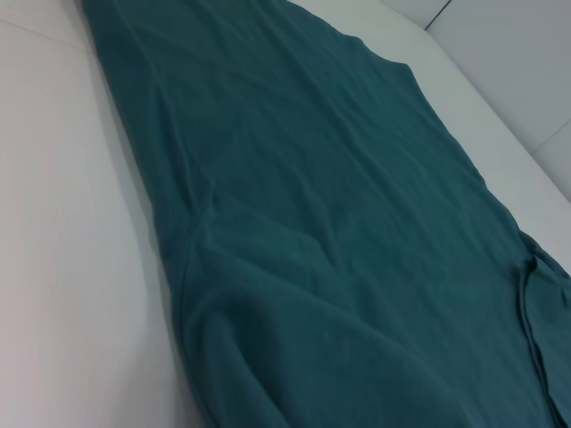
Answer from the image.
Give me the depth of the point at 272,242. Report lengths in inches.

12.5 inches

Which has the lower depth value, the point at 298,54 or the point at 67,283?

the point at 67,283

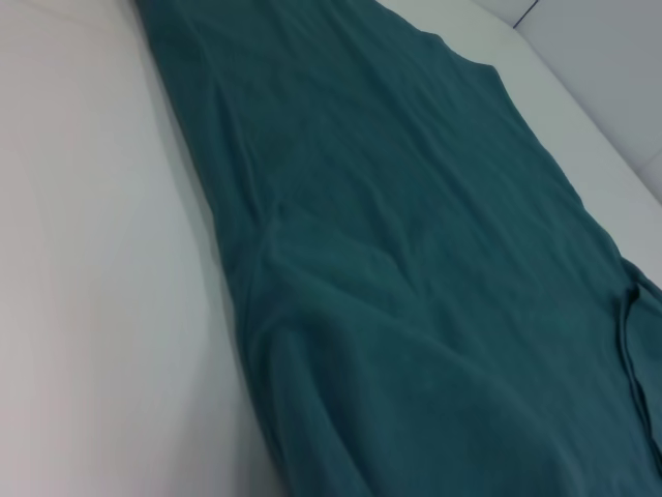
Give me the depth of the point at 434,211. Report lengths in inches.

17.4 inches

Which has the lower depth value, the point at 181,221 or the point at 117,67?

the point at 181,221

